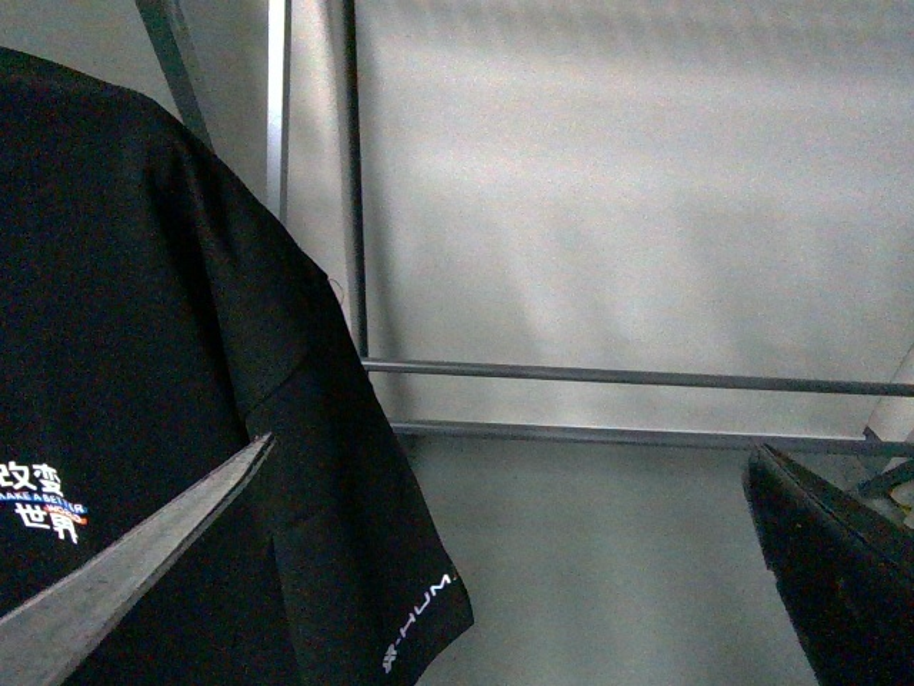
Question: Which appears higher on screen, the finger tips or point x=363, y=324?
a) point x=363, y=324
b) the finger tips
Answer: a) point x=363, y=324

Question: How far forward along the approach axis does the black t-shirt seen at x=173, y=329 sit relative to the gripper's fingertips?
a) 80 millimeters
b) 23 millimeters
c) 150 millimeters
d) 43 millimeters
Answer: c) 150 millimeters

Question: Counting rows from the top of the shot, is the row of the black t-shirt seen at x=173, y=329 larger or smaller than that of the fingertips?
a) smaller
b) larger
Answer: a) smaller

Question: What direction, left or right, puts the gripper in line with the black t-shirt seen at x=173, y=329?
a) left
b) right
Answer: a) left

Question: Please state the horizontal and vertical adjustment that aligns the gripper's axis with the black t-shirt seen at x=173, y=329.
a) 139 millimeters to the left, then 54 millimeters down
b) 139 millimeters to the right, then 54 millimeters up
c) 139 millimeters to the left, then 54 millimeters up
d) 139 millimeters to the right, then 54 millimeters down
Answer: a) 139 millimeters to the left, then 54 millimeters down

